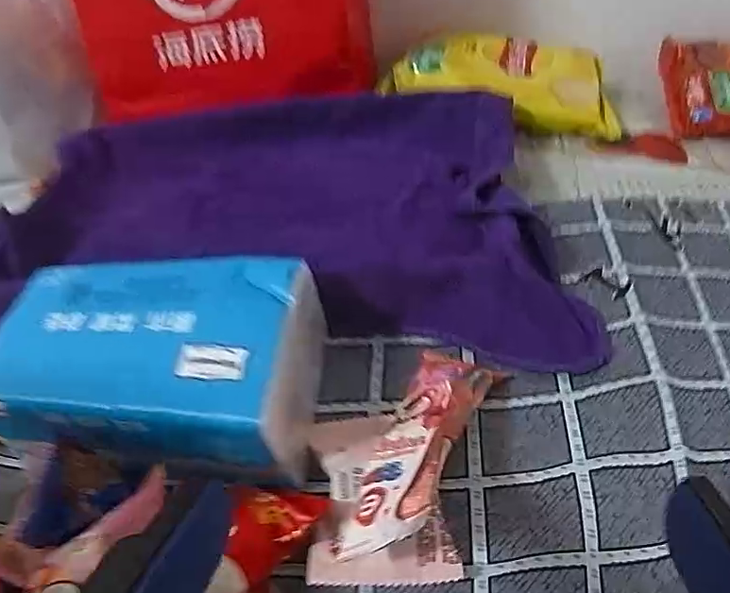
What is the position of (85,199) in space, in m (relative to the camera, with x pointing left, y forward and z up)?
(0.219, 0.413, 0.076)

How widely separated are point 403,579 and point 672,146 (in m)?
0.385

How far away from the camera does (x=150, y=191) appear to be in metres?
0.421

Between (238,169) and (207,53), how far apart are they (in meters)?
0.101

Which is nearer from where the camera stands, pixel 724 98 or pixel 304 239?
pixel 304 239

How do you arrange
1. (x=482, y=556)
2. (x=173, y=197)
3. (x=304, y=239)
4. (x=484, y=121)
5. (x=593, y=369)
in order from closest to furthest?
(x=482, y=556) → (x=593, y=369) → (x=304, y=239) → (x=484, y=121) → (x=173, y=197)

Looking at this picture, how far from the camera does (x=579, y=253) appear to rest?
12.16 inches

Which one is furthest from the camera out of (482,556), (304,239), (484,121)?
(484,121)

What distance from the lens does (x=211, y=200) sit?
15.63 inches

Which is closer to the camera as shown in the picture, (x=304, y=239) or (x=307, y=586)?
(x=307, y=586)

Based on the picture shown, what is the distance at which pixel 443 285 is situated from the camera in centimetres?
26.3

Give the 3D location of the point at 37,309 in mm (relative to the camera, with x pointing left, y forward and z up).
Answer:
(158, 248, -4)

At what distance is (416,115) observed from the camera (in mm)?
414

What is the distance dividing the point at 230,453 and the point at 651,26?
51.5 cm

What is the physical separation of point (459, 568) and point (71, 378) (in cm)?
16.8

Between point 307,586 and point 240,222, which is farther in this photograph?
point 240,222

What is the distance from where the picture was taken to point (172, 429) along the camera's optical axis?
0.663 ft

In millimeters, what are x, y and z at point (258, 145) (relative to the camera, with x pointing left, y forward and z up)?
(84, 437, 116)

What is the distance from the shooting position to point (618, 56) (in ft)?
1.600

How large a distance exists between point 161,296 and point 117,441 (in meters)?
0.063

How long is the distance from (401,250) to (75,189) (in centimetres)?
27.1

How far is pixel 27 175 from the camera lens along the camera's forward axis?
0.472 metres

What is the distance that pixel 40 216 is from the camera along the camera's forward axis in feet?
1.233
